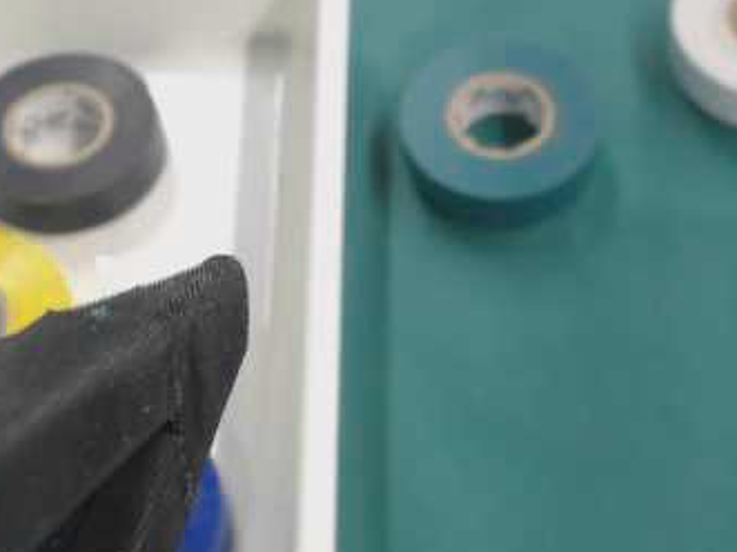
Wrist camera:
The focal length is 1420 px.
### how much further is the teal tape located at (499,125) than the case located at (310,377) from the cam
3.7 inches.

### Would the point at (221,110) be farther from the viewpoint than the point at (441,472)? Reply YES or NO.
YES.

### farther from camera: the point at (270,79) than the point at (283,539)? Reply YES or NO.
YES.

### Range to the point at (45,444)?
4.4 inches.

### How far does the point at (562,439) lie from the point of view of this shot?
17.5 inches.

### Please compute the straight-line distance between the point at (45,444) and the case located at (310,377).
11.9 inches.

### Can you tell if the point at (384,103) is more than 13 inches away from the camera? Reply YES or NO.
YES.

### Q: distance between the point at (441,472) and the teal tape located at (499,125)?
5.3 inches.

